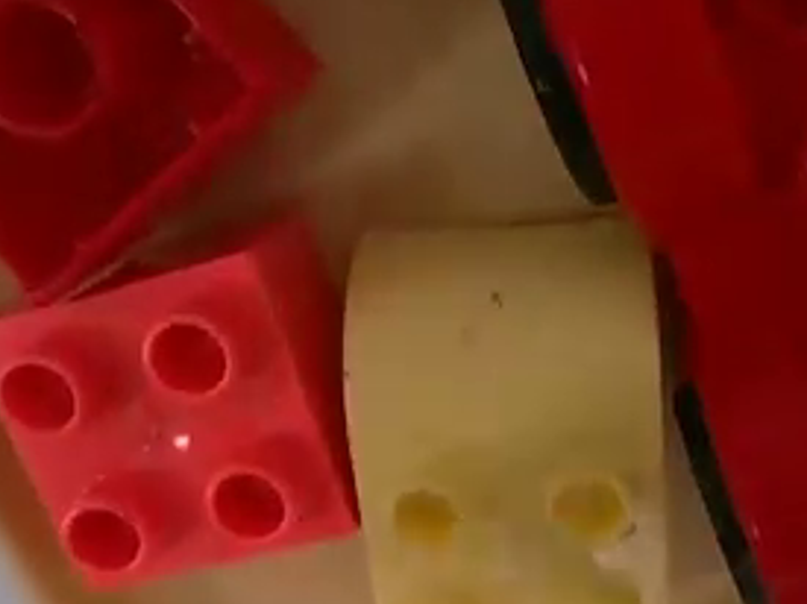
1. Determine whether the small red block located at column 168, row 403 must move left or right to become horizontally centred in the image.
Right.
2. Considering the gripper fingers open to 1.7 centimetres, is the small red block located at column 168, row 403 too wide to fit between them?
Yes.
